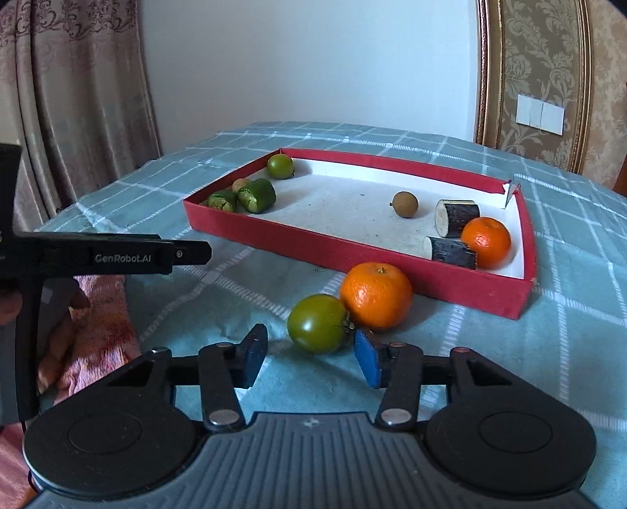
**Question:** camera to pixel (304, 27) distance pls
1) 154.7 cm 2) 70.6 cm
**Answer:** 2

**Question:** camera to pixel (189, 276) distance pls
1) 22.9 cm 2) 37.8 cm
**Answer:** 1

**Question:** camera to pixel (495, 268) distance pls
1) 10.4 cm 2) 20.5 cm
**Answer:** 2

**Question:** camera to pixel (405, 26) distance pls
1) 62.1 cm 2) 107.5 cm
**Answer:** 1

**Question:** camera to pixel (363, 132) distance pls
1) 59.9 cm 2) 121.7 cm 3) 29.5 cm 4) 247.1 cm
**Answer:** 1

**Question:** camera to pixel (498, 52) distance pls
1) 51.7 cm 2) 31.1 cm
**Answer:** 1

